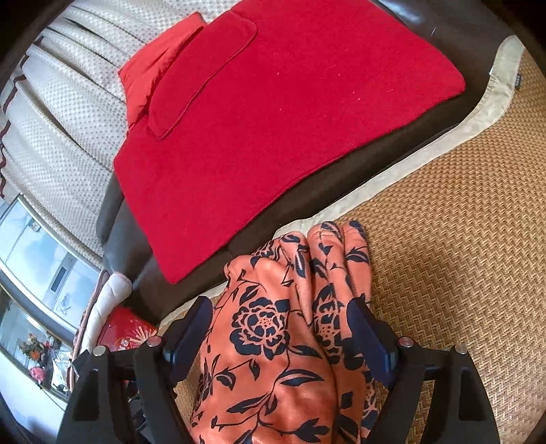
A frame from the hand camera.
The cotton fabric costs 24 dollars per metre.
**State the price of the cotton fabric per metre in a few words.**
24 dollars per metre

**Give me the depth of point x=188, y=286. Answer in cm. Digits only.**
57.2

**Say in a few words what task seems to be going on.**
Picking up or folding cloth.

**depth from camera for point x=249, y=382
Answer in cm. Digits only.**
14.7

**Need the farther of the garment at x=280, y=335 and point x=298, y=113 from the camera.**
point x=298, y=113

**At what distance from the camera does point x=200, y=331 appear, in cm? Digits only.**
9.2

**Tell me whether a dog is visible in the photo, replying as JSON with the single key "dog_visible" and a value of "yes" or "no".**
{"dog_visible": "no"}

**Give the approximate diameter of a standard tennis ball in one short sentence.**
A standard tennis ball is about 6.7 centimetres in diameter.

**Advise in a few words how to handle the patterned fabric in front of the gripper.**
Pinch a fold and lift gently.

